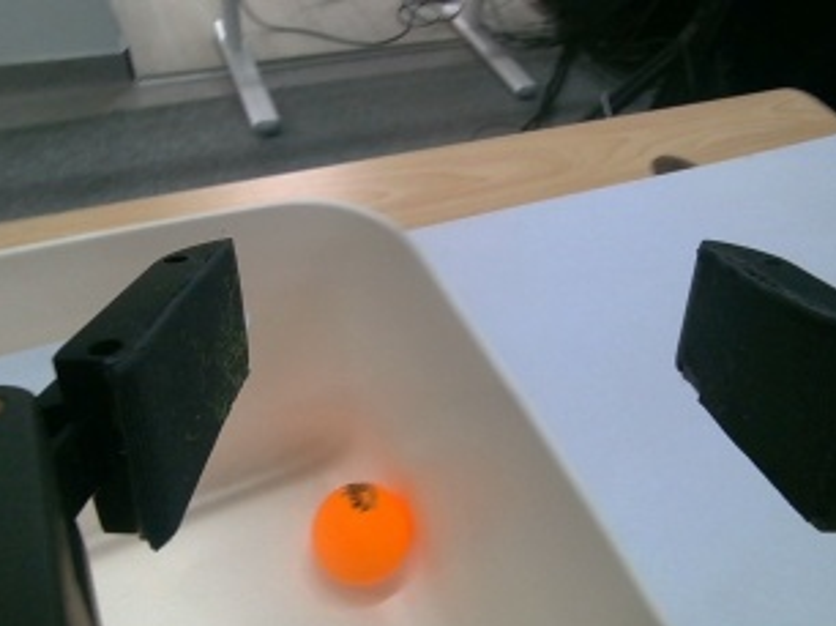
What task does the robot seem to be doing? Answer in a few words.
Probably picking up or placing a ball
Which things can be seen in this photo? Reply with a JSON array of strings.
["orange ball", "white container", "black gripper fingers", "wooden table", "white sheet", "grey floor", "metal legs", "cables"]
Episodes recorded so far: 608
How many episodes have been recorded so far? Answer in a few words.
608 episodes
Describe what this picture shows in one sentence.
Two dark gripper fingers are held above a white container with an orange ball inside, on a wooden table partly covered by a white sheet.
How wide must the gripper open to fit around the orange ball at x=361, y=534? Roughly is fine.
4 cm
